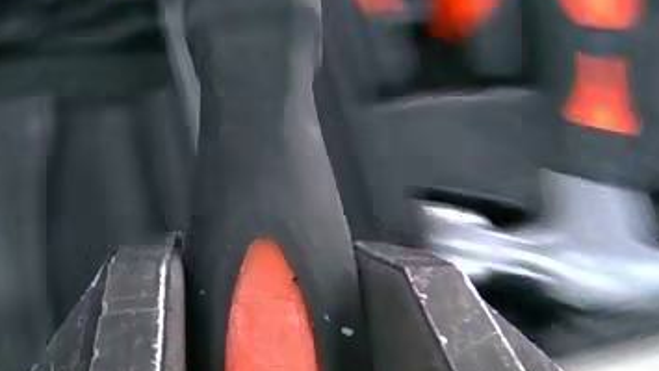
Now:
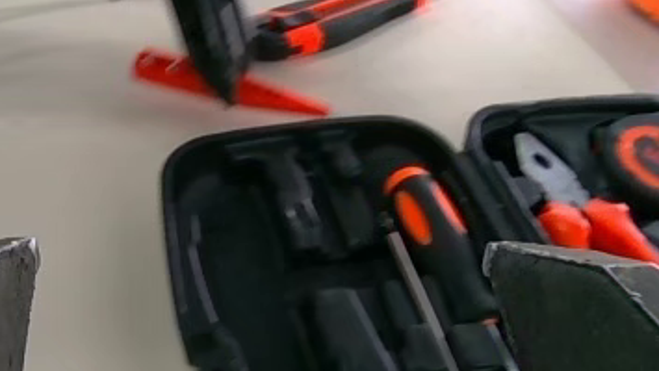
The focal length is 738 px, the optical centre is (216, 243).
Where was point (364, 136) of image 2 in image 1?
out of view
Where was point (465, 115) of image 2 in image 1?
out of view
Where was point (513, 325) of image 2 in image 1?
on the gripper
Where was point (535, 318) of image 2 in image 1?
on the gripper
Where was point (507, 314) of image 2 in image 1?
on the gripper
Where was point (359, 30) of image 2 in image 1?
out of view
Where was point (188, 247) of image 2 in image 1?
out of view
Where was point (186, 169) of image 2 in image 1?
out of view
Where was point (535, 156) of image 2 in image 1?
out of view
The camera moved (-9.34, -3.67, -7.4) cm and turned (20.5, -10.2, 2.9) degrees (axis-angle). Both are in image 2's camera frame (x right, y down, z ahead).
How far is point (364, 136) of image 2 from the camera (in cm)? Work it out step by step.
In image 1: out of view, so can't triangulate
Depth by eye ≈ 33.8 cm
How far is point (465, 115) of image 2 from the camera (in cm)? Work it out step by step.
In image 1: out of view, so can't triangulate
Depth by eye ≈ 38.1 cm
